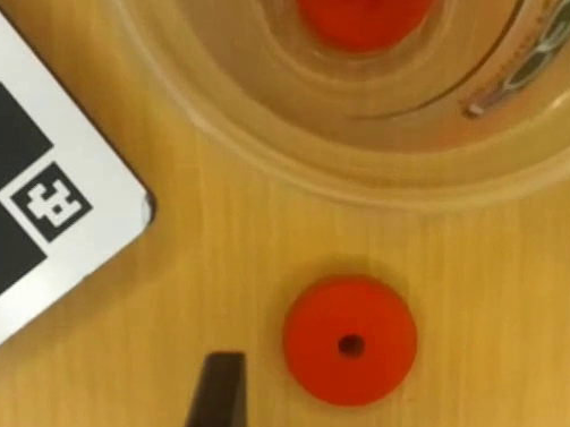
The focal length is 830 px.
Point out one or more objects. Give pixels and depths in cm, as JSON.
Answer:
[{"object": "red token", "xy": [349, 342], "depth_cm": 23.0}]

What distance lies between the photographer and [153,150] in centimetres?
22.8

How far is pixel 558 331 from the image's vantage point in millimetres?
236

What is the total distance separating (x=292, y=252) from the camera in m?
0.23

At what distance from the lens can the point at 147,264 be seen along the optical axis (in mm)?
232

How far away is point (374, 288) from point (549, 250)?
0.05m

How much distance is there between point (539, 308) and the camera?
23.5 cm

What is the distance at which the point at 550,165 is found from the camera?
125mm

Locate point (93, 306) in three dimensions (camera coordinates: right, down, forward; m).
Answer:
(-0.053, 0.026, 0.233)

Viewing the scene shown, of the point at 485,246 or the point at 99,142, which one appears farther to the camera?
the point at 485,246

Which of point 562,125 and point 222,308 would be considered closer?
point 562,125

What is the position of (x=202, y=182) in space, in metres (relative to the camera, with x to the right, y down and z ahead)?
(-0.023, -0.008, 0.230)

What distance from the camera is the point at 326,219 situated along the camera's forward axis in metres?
0.23

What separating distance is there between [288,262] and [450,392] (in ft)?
0.20

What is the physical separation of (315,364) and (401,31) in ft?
0.30

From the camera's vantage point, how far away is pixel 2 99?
20.7 centimetres

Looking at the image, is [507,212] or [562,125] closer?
[562,125]

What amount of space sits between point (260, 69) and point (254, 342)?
76mm
